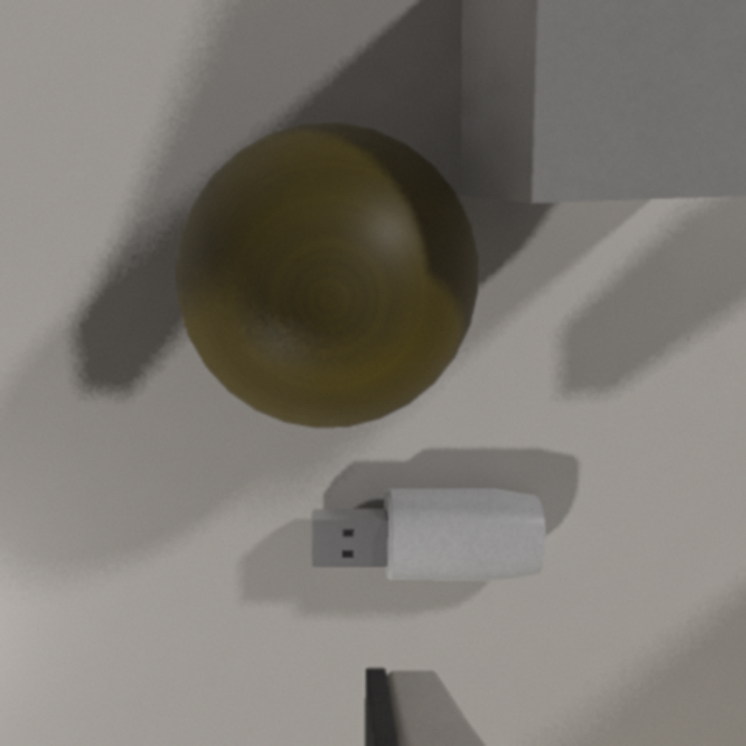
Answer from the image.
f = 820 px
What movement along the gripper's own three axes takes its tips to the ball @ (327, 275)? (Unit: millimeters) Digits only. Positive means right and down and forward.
(29, -50, 3)
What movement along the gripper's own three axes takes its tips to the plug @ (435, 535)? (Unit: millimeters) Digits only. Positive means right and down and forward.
(46, -9, 33)
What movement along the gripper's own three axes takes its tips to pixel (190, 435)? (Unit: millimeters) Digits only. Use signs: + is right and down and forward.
(7, -22, 45)
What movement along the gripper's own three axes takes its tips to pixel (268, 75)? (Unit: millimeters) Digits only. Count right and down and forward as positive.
(20, -78, 41)
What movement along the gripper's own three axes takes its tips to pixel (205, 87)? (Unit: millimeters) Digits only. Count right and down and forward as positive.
(11, -76, 41)
